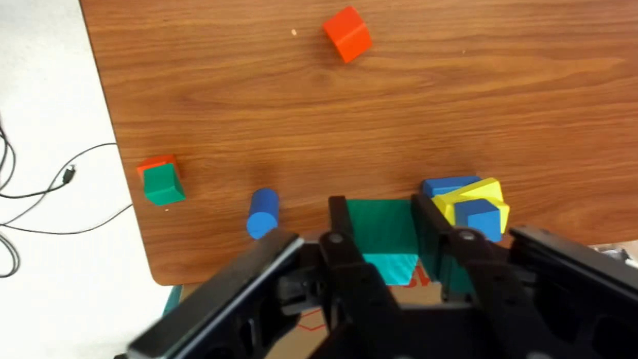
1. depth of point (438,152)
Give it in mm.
397
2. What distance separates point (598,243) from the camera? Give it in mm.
447
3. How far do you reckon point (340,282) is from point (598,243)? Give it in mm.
477
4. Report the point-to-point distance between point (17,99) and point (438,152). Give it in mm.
1126
